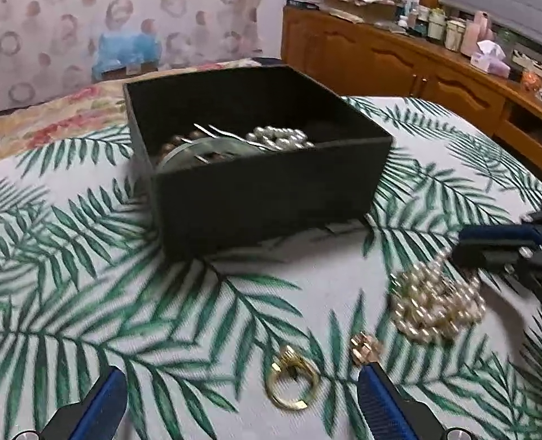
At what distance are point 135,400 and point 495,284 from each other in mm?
212

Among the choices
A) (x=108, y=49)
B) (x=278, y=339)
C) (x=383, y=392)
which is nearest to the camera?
(x=383, y=392)

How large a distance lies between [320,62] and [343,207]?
1.898m

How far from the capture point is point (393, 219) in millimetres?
217

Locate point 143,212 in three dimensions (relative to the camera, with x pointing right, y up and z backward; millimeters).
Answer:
(-76, 6, -200)

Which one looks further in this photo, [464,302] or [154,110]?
[154,110]

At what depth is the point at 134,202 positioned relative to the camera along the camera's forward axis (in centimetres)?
20.7

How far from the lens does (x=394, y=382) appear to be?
13.3 centimetres

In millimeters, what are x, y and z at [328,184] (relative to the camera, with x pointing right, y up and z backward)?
(30, 19, -179)

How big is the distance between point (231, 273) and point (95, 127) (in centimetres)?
96.6

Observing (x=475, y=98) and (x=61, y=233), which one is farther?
(x=475, y=98)

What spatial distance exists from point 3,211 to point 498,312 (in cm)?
33.1

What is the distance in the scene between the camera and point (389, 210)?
22.5 centimetres

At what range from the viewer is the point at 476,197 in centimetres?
25.7

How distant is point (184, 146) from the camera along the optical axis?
20.8 cm

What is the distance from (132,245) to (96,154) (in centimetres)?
11.6

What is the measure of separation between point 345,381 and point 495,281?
0.129 meters

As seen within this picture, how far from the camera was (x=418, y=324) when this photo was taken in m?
0.153

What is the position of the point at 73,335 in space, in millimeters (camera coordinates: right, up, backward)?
(-90, -50, -133)

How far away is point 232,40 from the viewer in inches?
76.13

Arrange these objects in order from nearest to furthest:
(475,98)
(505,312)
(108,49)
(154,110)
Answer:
(505,312) → (154,110) → (475,98) → (108,49)

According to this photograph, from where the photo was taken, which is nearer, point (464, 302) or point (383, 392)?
point (383, 392)

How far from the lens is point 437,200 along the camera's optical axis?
9.52 inches
